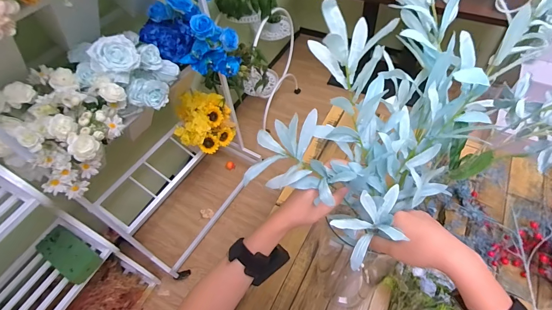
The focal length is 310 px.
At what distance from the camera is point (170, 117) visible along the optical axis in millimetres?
1443

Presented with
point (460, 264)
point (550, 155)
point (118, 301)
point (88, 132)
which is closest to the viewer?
point (460, 264)

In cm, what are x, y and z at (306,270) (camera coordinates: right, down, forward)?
(7.8, 29.7, 78.8)

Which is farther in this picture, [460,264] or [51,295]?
[51,295]

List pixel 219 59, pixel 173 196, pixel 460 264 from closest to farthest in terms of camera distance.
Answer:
pixel 460 264
pixel 219 59
pixel 173 196

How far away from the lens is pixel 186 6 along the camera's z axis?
99.0 cm

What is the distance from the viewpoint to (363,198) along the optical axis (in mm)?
384

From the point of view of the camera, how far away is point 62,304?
3.395 feet

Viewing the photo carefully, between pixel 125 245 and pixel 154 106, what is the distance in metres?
0.953

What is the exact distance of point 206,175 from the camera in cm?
179.9

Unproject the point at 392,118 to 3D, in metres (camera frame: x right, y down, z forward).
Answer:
(0.148, -0.046, 0.388)

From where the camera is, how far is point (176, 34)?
3.487 ft

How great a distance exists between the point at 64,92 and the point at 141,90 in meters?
0.204

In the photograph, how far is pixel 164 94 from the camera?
97.7 centimetres

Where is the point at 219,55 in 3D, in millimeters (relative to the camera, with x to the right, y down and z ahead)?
(-192, -339, 1044)

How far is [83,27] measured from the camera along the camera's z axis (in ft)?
2.937

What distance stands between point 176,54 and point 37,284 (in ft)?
3.065

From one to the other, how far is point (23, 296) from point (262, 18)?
1.447 metres

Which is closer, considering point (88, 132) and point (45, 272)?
point (88, 132)

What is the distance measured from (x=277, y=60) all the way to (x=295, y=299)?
1.855 metres

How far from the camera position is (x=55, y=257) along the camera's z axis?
1.059m

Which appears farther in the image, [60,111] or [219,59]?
[219,59]

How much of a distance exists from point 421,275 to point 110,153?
1127 millimetres
